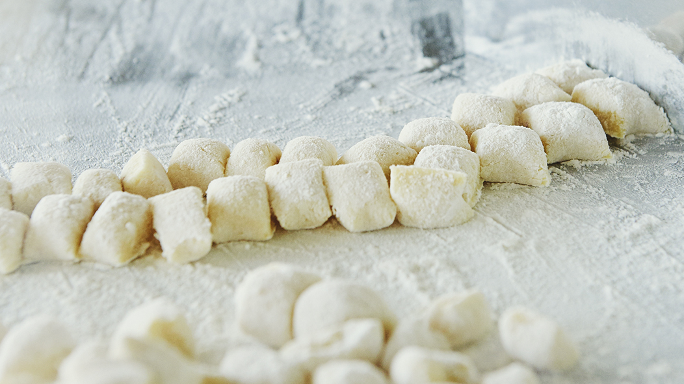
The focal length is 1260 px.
depth check: the spot at pixel (460,190) vs the gnocchi piece at (337,307), which is farther
=> The spot at pixel (460,190) is the farther one.
How far is the row of gnocchi at (236,187) from me, looking through this camera? Roughly is fine.
=> Roughly 45cm from the viewpoint.
Report the depth value at the metal dough scraper. Roughly is fine.
=> I'd estimate 54cm.
Answer this for the image: the spot at pixel (669,314) closer to the camera than the spot at pixel (591,167)? Write 1 for yes and 0 for no.
=> 1
Let me know the depth of the spot at pixel (508,231). Roughly is fine.
=> The spot at pixel (508,231) sits about 45cm away.
